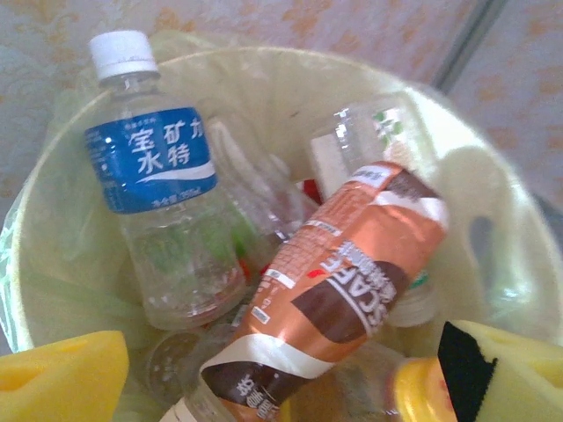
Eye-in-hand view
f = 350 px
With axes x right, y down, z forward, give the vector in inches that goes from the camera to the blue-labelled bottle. (-2.5, -1.4, 6.5)
